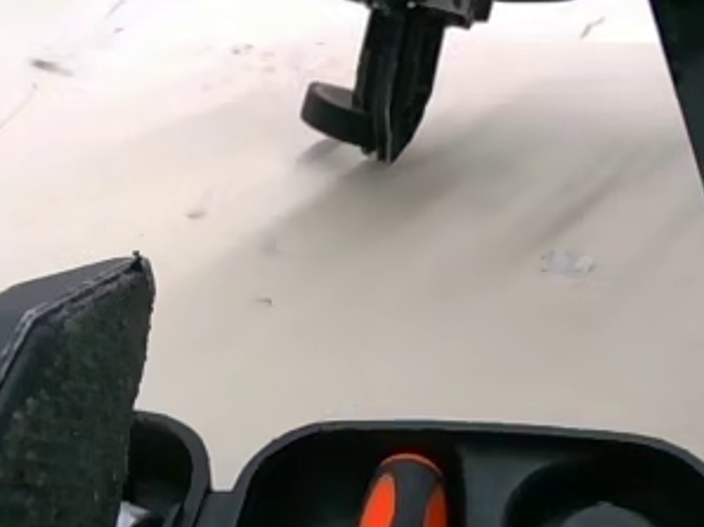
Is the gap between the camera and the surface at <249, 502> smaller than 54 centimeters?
Yes
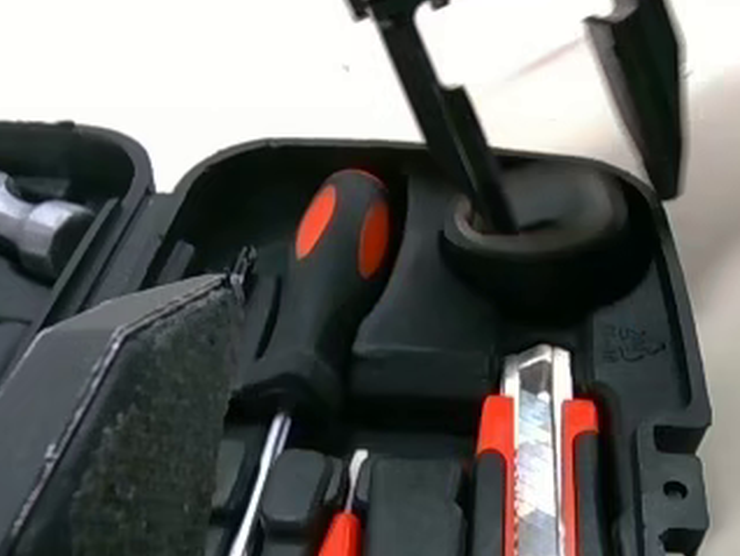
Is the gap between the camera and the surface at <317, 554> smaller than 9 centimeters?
No
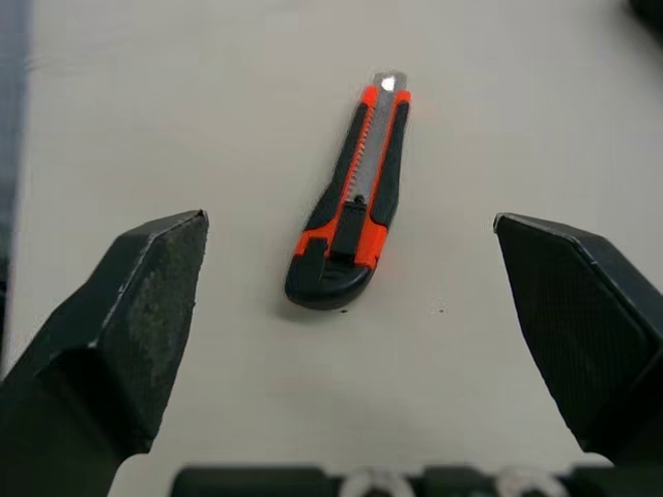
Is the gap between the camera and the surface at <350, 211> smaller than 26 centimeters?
Yes
